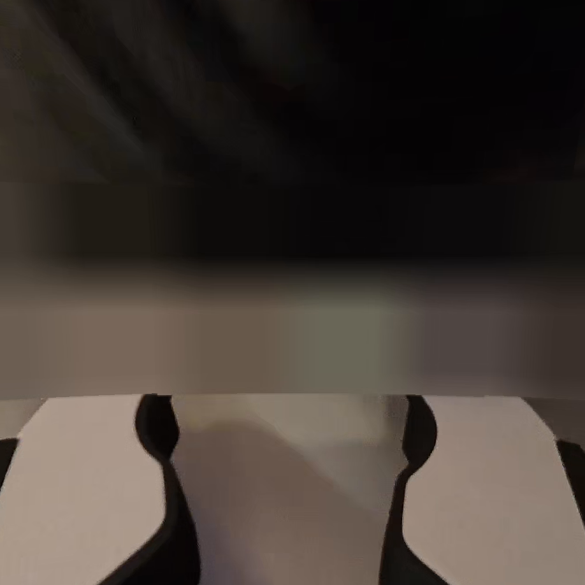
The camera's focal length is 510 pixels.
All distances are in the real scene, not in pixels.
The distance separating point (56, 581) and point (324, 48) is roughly 0.07 m.
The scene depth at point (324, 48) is 0.04 m.
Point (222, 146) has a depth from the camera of 0.05 m.
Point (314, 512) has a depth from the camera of 0.21 m.
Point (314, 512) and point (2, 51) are 0.20 m apart.
